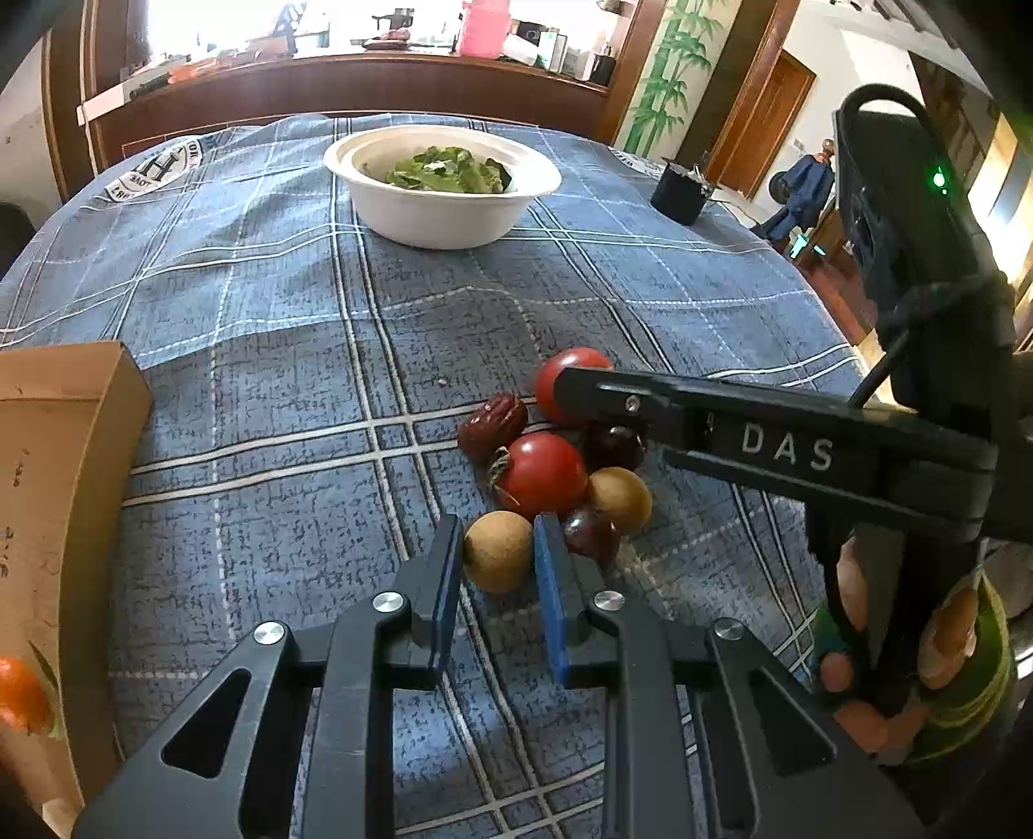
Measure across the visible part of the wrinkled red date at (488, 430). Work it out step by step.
Real size ≈ 3.0 cm
Edges: (463, 452), (522, 402)
Apparent size = √((522 − 463)² + (452 − 402)²) = 77 px
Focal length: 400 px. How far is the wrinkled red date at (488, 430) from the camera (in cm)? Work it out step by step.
Distance = focal length × real size / apparent size = 400 × 3.0 / 77 = 15.6 cm
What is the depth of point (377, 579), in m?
0.12
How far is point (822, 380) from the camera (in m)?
0.25
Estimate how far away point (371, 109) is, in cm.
50.3
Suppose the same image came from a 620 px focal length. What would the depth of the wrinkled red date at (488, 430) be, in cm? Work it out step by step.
Distance = focal length × real size / apparent size = 620 × 3.0 / 77 = 24.2 cm
